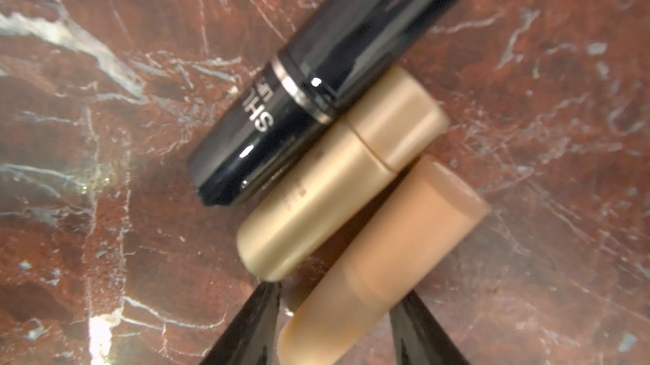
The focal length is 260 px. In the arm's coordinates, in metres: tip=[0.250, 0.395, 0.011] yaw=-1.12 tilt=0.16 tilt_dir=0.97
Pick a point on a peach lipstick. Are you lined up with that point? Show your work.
Peach lipstick: pixel (382, 260)
Spot straight below the gripper: (333, 292)
Error right in the picture ≈ 0.015 m
Error up in the picture ≈ 0.028 m
Picture right, in the arm's axes = (cos(yaw), sin(yaw)) = (cos(-1.12), sin(-1.12)) = (0.436, -0.900)
Picture up, in the arm's axes = (-sin(yaw), cos(yaw)) = (0.900, 0.436)
Move = error right × picture right + error up × picture up = 0.015 × (0.436, -0.900) + 0.028 × (0.900, 0.436) = (0.032, -0.001) m
Target = tip + move = (0.250, 0.395) + (0.032, -0.001) = (0.282, 0.394) m
Length of the move = √(0.032² + (-0.001)²) = 0.032 m
Lined up (within 0.02 m)? 0.032 ≥ 0.02, so no
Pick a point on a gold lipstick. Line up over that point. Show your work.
Gold lipstick: pixel (339, 174)
Spot straight below the gripper: (333, 292)
Error right in the picture ≈ 0.003 m
Error up in the picture ≈ 0.053 m
Picture right, in the arm's axes = (cos(yaw), sin(yaw)) = (cos(-1.12), sin(-1.12)) = (0.436, -0.900)
Picture up, in the arm's axes = (-sin(yaw), cos(yaw)) = (0.900, 0.436)
Move = error right × picture right + error up × picture up = 0.003 × (0.436, -0.900) + 0.053 × (0.900, 0.436) = (0.049, 0.020) m
Target = tip + move = (0.250, 0.395) + (0.049, 0.020) = (0.299, 0.415) m
Length of the move = √(0.049² + 0.020²) = 0.053 m
Lined up to begin with (within 0.02 m)? 0.053 ≥ 0.02, so no
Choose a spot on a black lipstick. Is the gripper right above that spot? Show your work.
Black lipstick: pixel (327, 62)
Spot straight below the gripper: (333, 292)
Error right in the picture ≈ 0.000 m
Error up in the picture ≈ 0.076 m
Picture right, in the arm's axes = (cos(yaw), sin(yaw)) = (cos(-1.12), sin(-1.12)) = (0.436, -0.900)
Picture up, in the arm's axes = (-sin(yaw), cos(yaw)) = (0.900, 0.436)
Move = error right × picture right + error up × picture up = 0.000 × (0.436, -0.900) + 0.076 × (0.900, 0.436) = (0.068, 0.033) m
Target = tip + move = (0.250, 0.395) + (0.068, 0.033) = (0.318, 0.428) m
Length of the move = √(0.068² + 0.033²) = 0.076 m
Lined up (within 0.02 m)? 0.076 ≥ 0.02, so no
